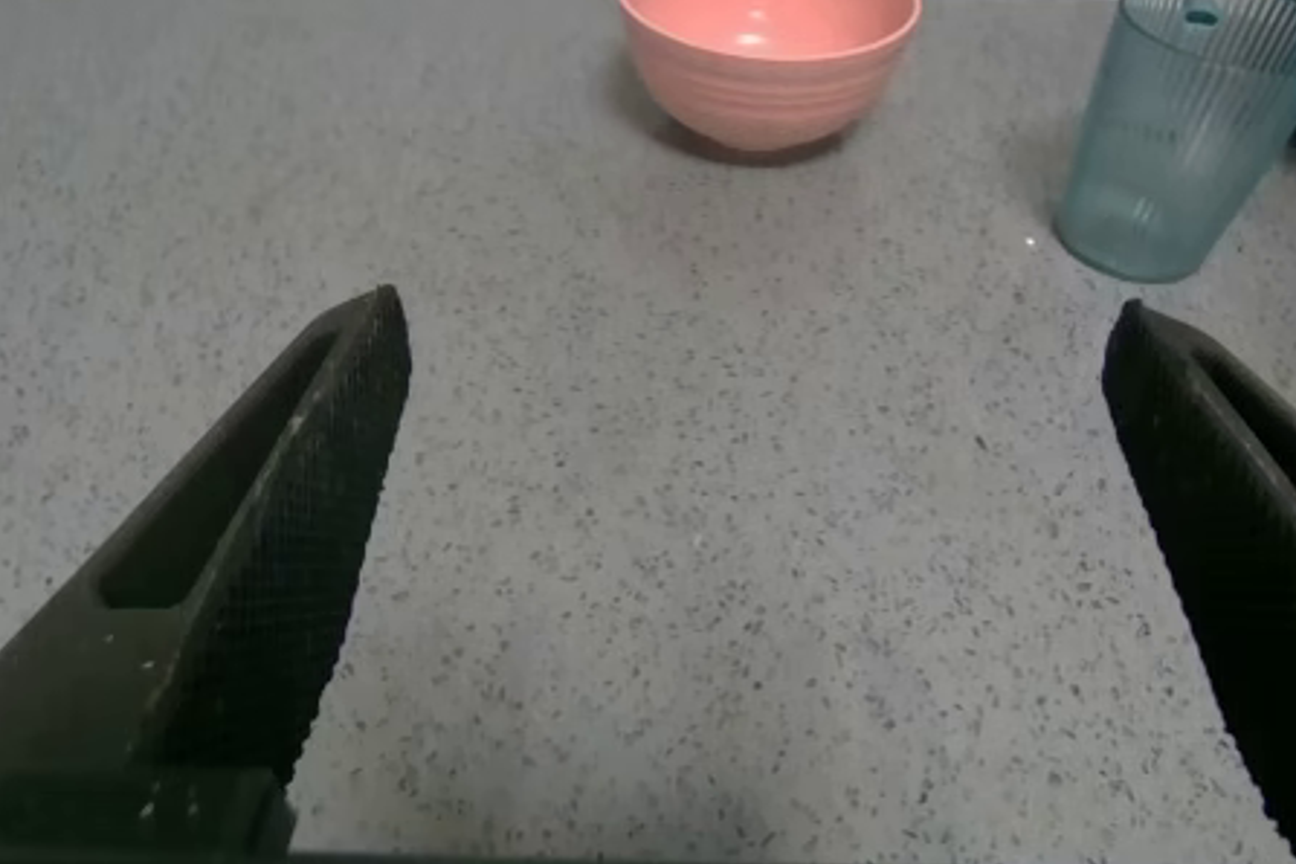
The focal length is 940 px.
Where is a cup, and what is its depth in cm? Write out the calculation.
Location: (1187, 123)
Edges: (1087, 101), (1278, 160)
Size in the image = √((1278 - 1087)² + (160 - 101)²) = 200 px
Physical size ≈ 7.7 cm
Distance from the camera = focal length × physical size / size in the image = 940 × 7.7 / 200 = 36.2 cm
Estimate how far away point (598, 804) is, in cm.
25.2
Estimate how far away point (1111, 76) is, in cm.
38.6
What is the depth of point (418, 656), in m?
0.281
